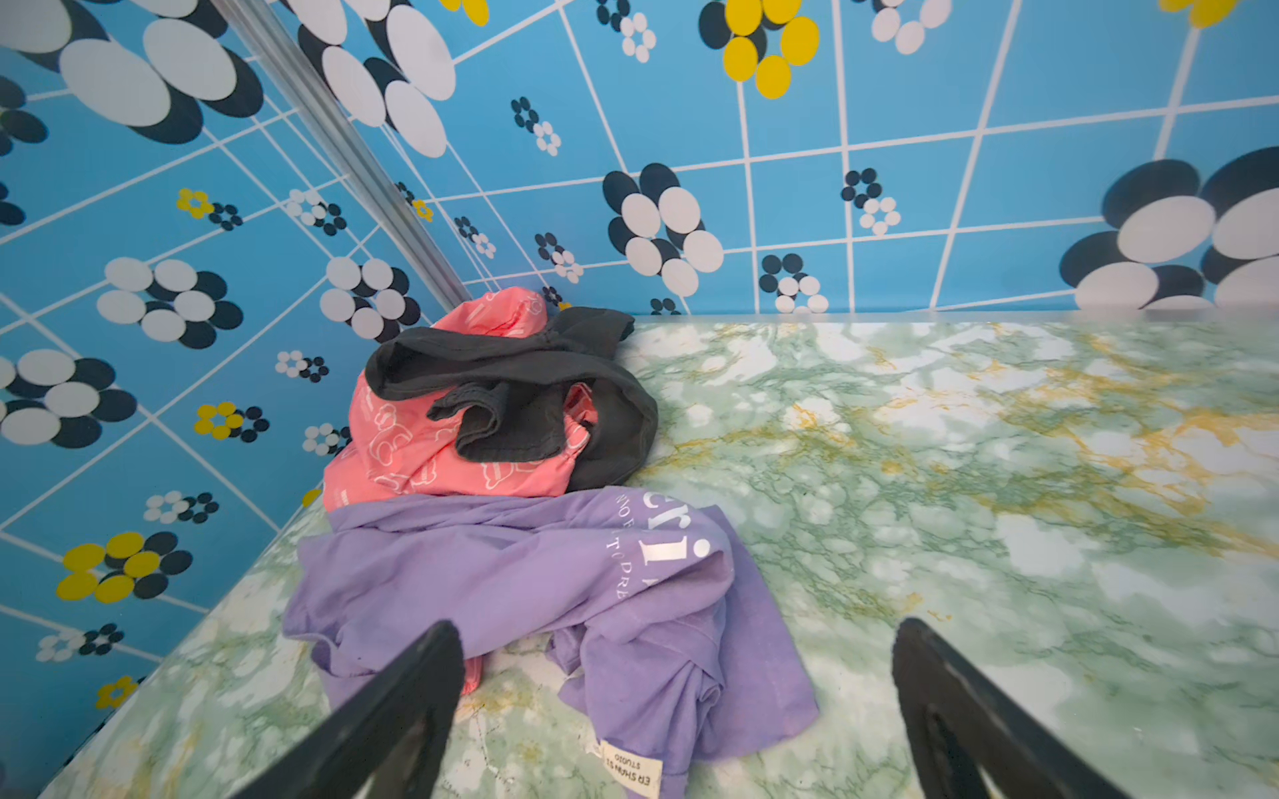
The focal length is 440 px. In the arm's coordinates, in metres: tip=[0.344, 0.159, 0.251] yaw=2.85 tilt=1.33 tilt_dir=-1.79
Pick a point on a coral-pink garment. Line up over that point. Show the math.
Coral-pink garment: pixel (397, 459)
Spot straight below the gripper: below the image
Gap right in the image ≈ -0.309 m
Gap up in the image ≈ 0.239 m
Image right, in the arm's axes = (cos(yaw), sin(yaw)) = (cos(2.85), sin(2.85)) = (-0.958, 0.287)
Image up, in the arm's axes = (-sin(yaw), cos(yaw)) = (-0.287, -0.958)
Move = gap right × image right + gap up × image up = -0.309 × (-0.958, 0.287) + 0.239 × (-0.287, -0.958) = (0.227, -0.318) m
Target = tip + move = (0.344, 0.159) + (0.227, -0.318) = (0.571, -0.159) m
Length of the move = √(0.227² + (-0.318)²) = 0.391 m
Lined up already (within 0.02 m)? 0.391 ≥ 0.02, so no
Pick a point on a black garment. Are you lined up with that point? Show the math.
Black garment: pixel (513, 378)
Spot straight below the gripper: below the image
Gap right in the image ≈ -0.193 m
Gap up in the image ≈ 0.293 m
Image right, in the arm's axes = (cos(yaw), sin(yaw)) = (cos(2.85), sin(2.85)) = (-0.958, 0.287)
Image up, in the arm's axes = (-sin(yaw), cos(yaw)) = (-0.287, -0.958)
Move = gap right × image right + gap up × image up = -0.193 × (-0.958, 0.287) + 0.293 × (-0.287, -0.958) = (0.101, -0.336) m
Target = tip + move = (0.344, 0.159) + (0.101, -0.336) = (0.445, -0.177) m
Length of the move = √(0.101² + (-0.336)²) = 0.351 m
Lined up (within 0.02 m)? 0.351 ≥ 0.02, so no
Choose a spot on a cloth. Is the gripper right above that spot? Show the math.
Cloth: pixel (623, 570)
Spot straight below the gripper: below the image
Gap right in the image ≈ -0.076 m
Gap up in the image ≈ 0.104 m
Image right, in the arm's axes = (cos(yaw), sin(yaw)) = (cos(2.85), sin(2.85)) = (-0.958, 0.287)
Image up, in the arm's axes = (-sin(yaw), cos(yaw)) = (-0.287, -0.958)
Move = gap right × image right + gap up × image up = -0.076 × (-0.958, 0.287) + 0.104 × (-0.287, -0.958) = (0.043, -0.121) m
Target = tip + move = (0.344, 0.159) + (0.043, -0.121) = (0.387, 0.038) m
Length of the move = √(0.043² + (-0.121)²) = 0.128 m
Lined up (within 0.02 m)? 0.128 ≥ 0.02, so no
